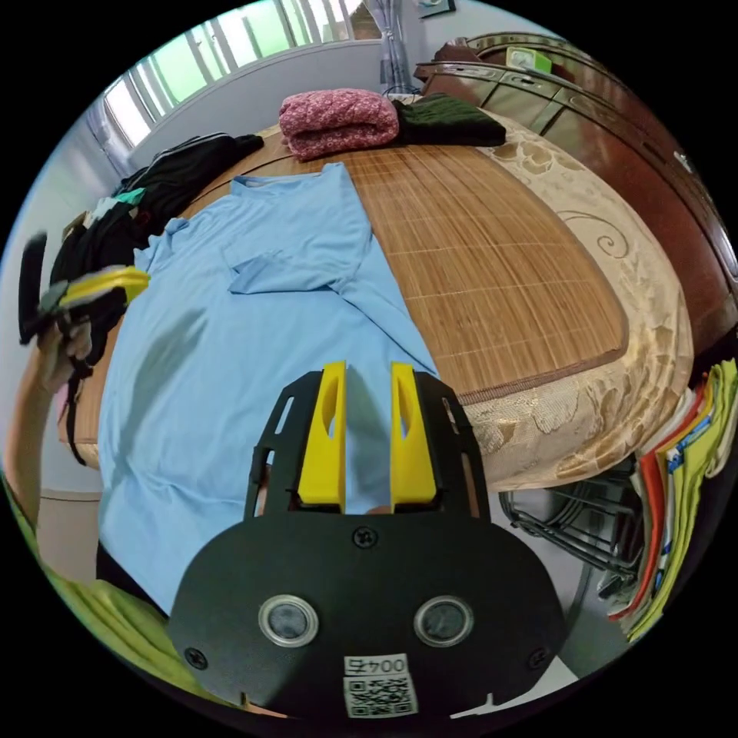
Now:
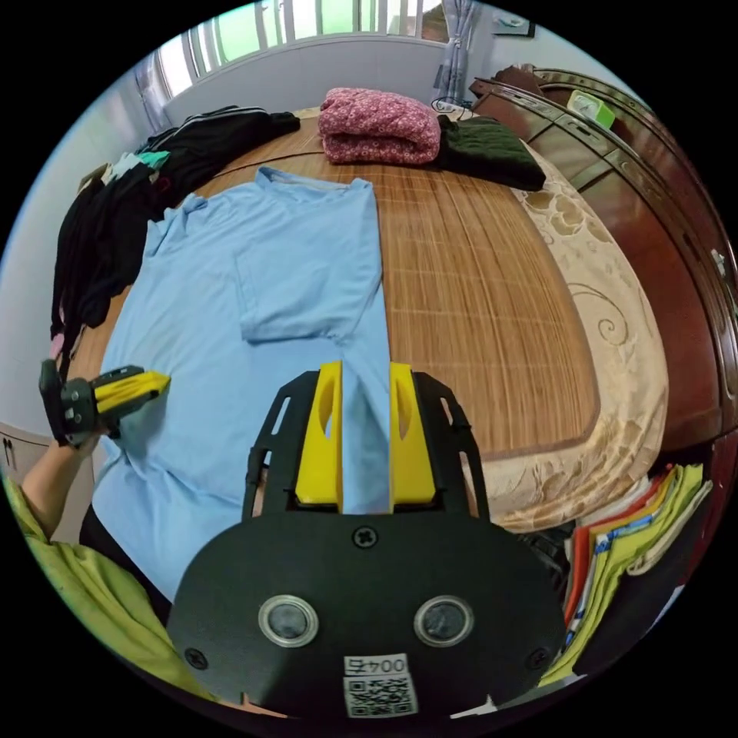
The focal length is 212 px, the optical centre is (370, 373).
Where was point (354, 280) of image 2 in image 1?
[346, 234]
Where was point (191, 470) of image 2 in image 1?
[194, 472]
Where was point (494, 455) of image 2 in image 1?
[542, 378]
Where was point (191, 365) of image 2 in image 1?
[188, 359]
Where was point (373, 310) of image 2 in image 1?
[371, 254]
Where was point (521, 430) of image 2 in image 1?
[561, 347]
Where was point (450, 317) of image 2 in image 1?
[450, 250]
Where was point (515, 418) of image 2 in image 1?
[550, 335]
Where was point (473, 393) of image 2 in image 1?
[497, 315]
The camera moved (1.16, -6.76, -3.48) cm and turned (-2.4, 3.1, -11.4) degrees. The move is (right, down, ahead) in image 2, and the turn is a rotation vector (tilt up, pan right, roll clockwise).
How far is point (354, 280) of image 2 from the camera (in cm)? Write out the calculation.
Same point in image 1: (346, 234)
Lens distortion: too large to triangulate
Depth by eye ≈ 26.3 cm
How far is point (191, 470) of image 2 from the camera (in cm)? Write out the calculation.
Same point in image 1: (194, 472)
Lens distortion: too large to triangulate
Depth by eye ≈ 21.3 cm
